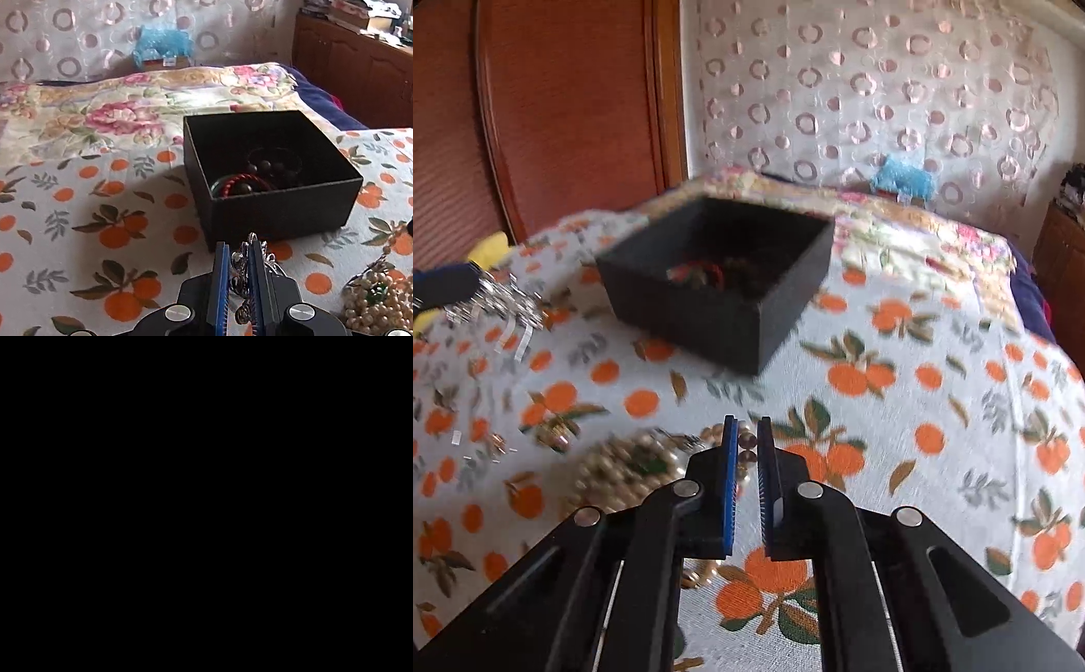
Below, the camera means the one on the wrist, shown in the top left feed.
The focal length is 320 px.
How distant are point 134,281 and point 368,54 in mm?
1758

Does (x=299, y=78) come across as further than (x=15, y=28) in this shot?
No

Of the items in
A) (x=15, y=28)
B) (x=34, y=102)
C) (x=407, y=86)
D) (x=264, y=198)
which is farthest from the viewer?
(x=15, y=28)

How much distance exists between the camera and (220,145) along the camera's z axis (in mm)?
329

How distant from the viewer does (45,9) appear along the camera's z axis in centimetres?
160.1

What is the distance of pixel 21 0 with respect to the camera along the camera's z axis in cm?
150.3

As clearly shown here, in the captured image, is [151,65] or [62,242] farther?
[151,65]

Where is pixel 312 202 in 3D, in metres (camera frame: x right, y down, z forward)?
(0.080, 0.027, 0.230)

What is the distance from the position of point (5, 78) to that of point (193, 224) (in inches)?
82.30

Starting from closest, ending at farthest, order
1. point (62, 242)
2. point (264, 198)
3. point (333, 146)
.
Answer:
1. point (264, 198)
2. point (62, 242)
3. point (333, 146)

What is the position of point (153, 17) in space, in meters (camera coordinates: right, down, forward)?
(-0.361, -0.974, 1.884)

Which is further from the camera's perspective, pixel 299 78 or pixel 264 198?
pixel 299 78

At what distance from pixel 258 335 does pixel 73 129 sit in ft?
3.449

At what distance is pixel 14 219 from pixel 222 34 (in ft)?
6.646

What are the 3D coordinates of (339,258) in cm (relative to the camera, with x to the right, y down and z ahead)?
(10.8, 7.5, 23.6)

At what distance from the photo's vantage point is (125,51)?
1934 mm

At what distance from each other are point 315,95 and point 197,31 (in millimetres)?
1079

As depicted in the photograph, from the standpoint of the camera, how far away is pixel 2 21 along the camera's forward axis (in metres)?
1.531

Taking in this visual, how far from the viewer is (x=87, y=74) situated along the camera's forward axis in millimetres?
1925

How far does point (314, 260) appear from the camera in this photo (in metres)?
0.235

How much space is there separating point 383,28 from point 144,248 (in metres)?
1.902

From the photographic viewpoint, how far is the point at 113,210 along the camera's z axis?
0.279 meters

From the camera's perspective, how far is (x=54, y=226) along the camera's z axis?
0.845ft
